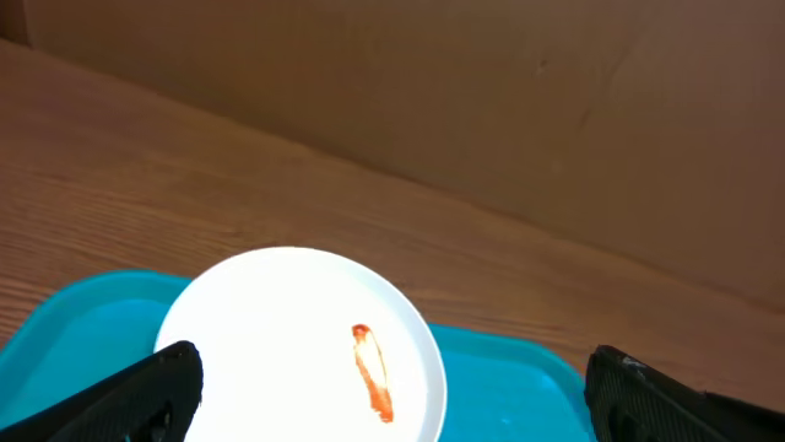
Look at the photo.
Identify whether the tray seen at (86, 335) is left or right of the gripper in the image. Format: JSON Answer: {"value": "left"}
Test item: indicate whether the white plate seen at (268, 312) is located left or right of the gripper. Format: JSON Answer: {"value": "left"}
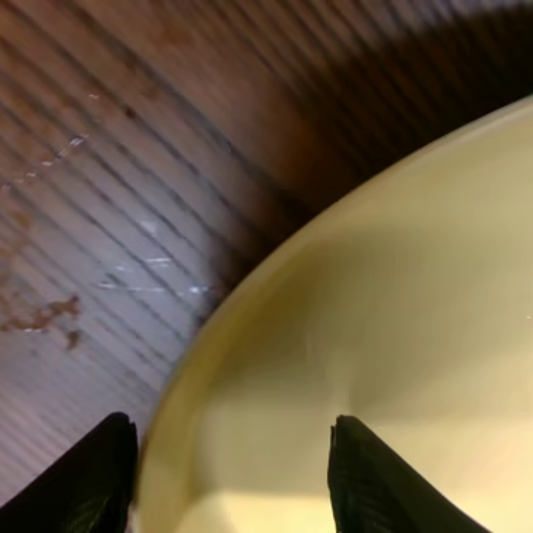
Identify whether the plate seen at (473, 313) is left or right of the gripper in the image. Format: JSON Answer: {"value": "right"}
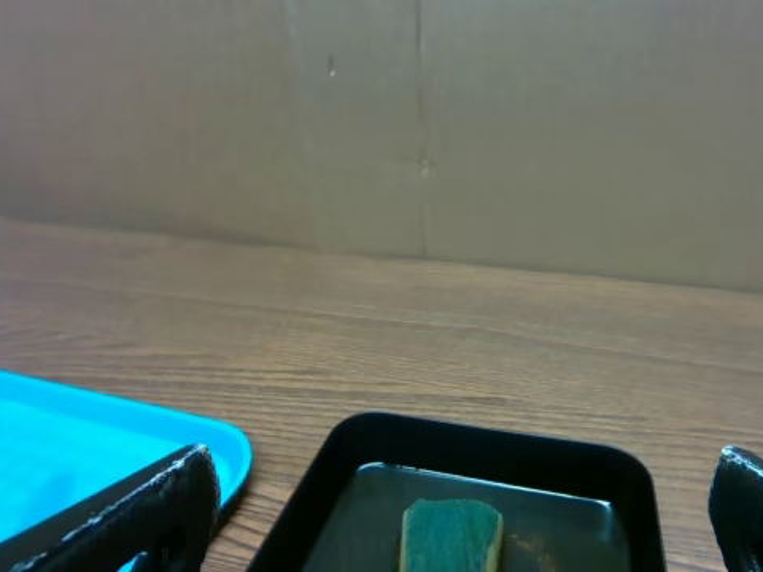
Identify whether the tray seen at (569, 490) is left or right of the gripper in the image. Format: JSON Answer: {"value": "right"}
